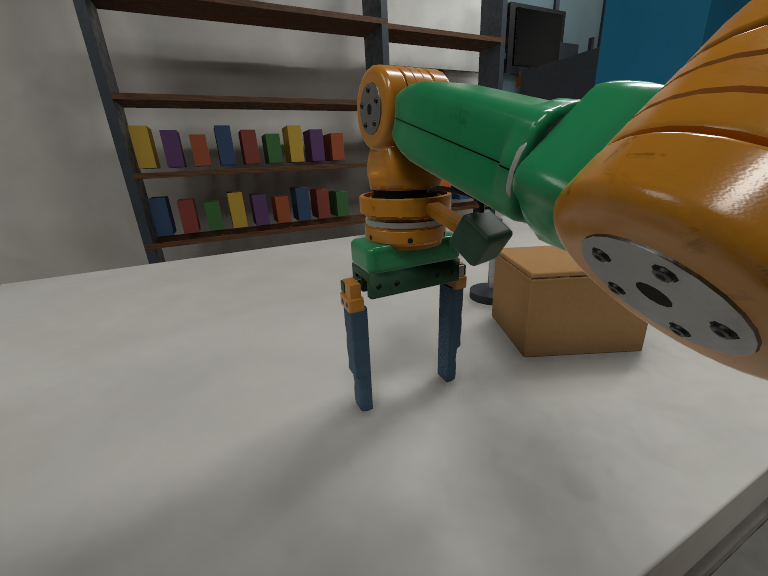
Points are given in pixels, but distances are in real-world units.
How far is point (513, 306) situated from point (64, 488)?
0.421 meters

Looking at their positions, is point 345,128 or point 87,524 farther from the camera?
point 345,128

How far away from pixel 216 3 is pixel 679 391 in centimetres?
319.8

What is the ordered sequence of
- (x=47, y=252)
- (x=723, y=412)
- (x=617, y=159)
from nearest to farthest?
(x=617, y=159) → (x=723, y=412) → (x=47, y=252)

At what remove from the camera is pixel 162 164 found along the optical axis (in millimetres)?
2972

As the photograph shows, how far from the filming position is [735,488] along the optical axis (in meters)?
0.219

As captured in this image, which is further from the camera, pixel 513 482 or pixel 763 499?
pixel 763 499

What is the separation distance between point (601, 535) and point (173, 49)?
379.3cm

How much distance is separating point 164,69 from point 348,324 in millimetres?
3570

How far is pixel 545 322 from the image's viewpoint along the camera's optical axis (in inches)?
14.12

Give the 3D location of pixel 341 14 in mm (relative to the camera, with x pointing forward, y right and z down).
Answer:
(2672, -331, -2128)

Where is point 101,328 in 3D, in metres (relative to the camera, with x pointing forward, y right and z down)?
(0.500, -0.412, 0.059)

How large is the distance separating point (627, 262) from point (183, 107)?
331.5cm

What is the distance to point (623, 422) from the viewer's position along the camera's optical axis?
0.909ft

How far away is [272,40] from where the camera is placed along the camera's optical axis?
3059mm

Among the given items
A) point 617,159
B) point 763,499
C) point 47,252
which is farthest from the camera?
point 47,252

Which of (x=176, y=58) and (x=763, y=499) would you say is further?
(x=176, y=58)

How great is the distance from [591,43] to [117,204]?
5.538m

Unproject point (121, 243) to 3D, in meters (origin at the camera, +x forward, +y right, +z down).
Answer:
(3.006, -2.298, -0.390)

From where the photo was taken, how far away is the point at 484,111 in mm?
150

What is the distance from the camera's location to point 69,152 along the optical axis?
8.841 feet

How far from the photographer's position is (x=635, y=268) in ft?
0.282

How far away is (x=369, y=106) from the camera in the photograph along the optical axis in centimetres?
22.9
